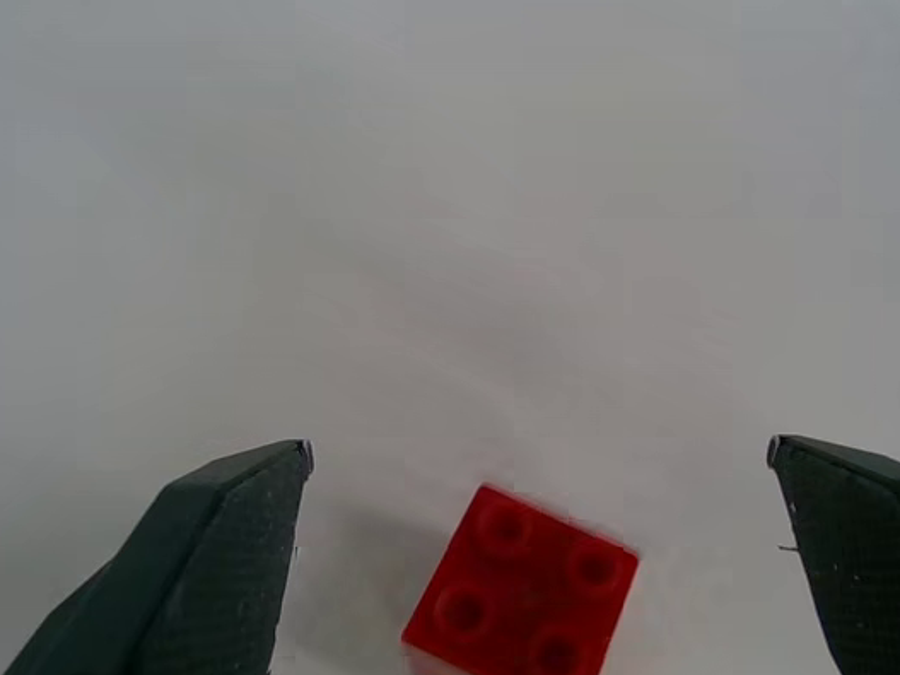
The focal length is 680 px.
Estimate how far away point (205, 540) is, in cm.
6.8
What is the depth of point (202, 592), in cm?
6.7
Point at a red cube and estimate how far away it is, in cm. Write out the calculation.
Position in the image: (523, 605)
Edge pixels: (436, 568), (607, 654)
Span in pixels = √((607 − 436)² + (654 − 568)²) = 191 px
True span ≈ 3.2 cm
Distance = focal length × true span / span in pixels = 680 × 3.2 / 191 = 11.4 cm
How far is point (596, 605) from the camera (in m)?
0.114
